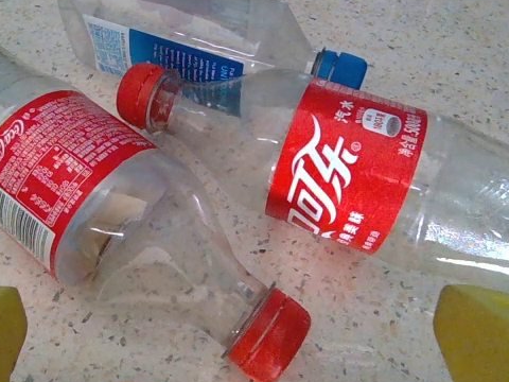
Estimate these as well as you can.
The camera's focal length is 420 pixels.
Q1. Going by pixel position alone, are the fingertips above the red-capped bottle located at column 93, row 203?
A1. No

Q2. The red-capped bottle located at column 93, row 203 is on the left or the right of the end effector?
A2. left

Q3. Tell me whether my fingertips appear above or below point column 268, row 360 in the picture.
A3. Above

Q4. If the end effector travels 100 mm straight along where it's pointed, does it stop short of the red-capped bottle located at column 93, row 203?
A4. No

